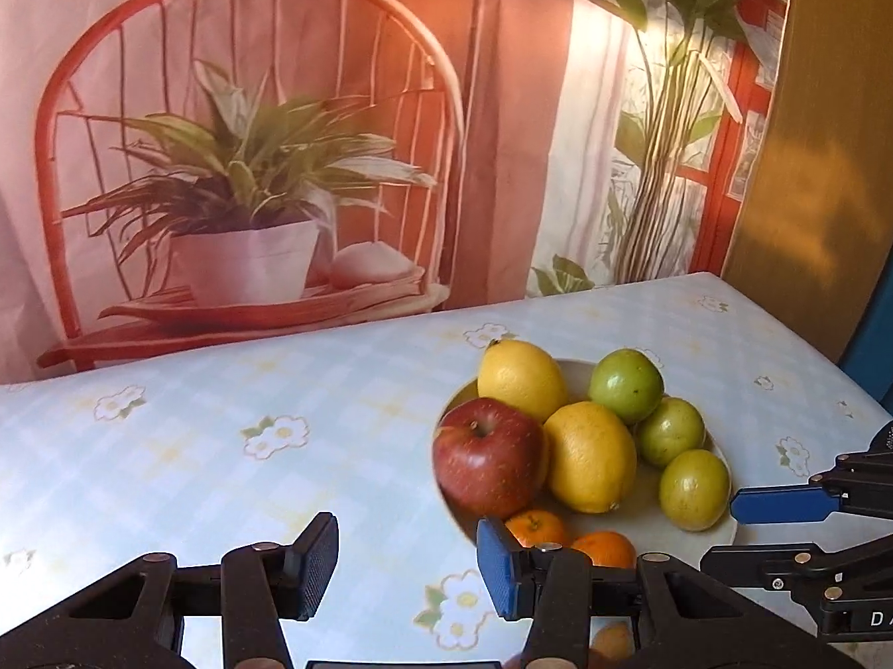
The red apple at (489, 451) is roughly 6 centimeters across.
Measured from the camera, the round green fruit at (626, 382) is 27 centimeters away.
From the lemon at (593, 448) to the plate at (640, 520) it is 7 centimeters.
